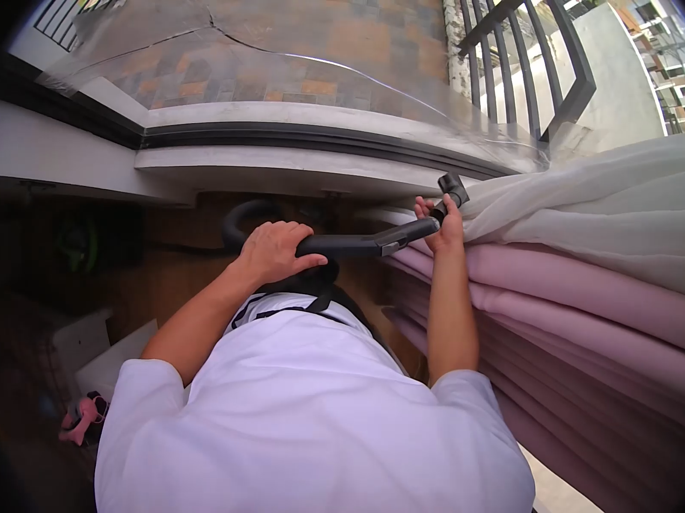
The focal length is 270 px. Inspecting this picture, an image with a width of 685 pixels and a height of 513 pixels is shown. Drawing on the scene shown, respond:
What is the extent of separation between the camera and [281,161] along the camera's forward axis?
0.68 m

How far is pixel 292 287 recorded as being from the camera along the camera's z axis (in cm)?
51.9

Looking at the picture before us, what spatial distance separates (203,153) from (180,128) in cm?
13.4

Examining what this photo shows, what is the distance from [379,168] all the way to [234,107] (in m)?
0.48

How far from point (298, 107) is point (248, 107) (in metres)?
0.15

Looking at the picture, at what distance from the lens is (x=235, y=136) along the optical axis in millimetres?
652

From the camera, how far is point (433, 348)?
40.4 centimetres

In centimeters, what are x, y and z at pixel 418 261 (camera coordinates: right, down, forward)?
(21.2, 1.5, 71.8)

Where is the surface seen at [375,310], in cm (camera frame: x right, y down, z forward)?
(16.8, 27.8, 133.6)

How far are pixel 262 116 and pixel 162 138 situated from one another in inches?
13.09

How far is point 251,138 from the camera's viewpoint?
0.66m

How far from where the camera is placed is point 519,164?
0.61 metres

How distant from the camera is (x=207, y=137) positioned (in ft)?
2.09

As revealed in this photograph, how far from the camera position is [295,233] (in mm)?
417

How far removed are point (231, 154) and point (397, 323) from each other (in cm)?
104.8

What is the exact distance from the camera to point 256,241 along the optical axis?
40.0 centimetres

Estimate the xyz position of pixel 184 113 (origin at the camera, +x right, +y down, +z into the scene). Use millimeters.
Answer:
(-489, -436, 615)

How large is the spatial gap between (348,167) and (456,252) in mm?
394
